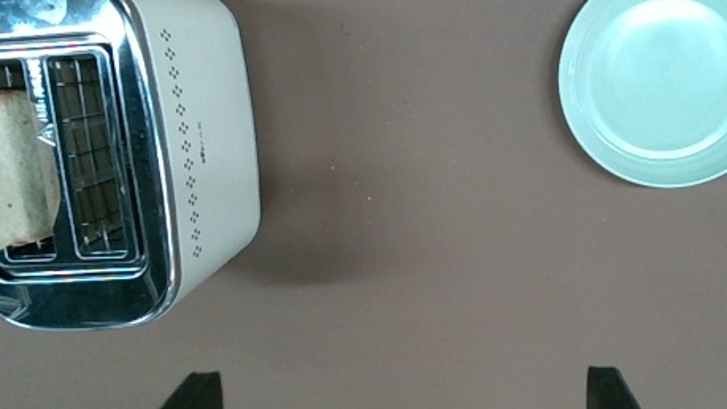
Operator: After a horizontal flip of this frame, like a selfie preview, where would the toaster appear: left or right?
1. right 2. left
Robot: 1
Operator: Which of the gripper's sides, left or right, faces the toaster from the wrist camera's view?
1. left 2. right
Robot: 1
